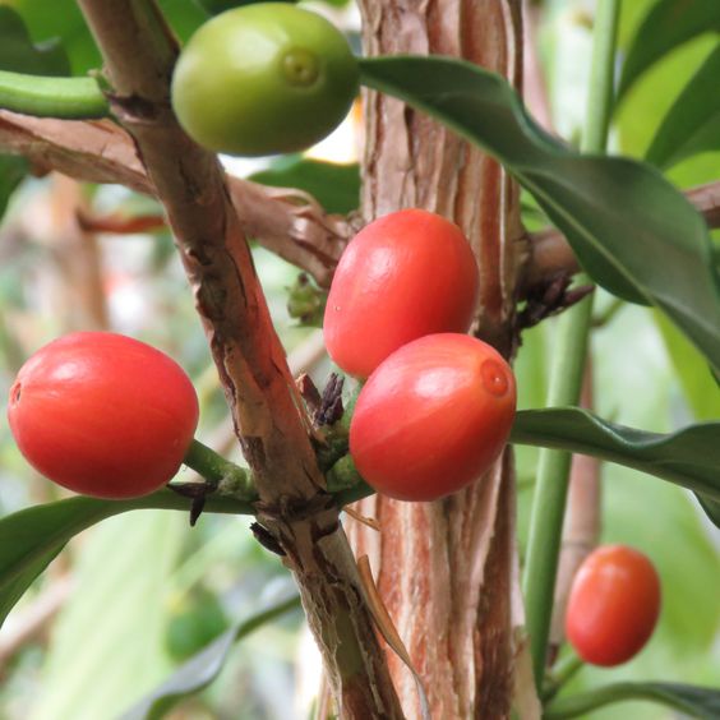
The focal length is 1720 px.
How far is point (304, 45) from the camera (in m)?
0.128
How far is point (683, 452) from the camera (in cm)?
15.4
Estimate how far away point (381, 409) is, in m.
0.145
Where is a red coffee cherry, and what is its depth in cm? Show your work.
Position in the image: (104, 414)
Edge pixels: (10, 392), (192, 435)
Span in the image = √((192 − 10)² + (435 − 392)²) = 187 px
True span ≈ 1.5 cm
Depth = focal length × true span / span in the image = 1720 × 1.5 / 187 = 13.8 cm
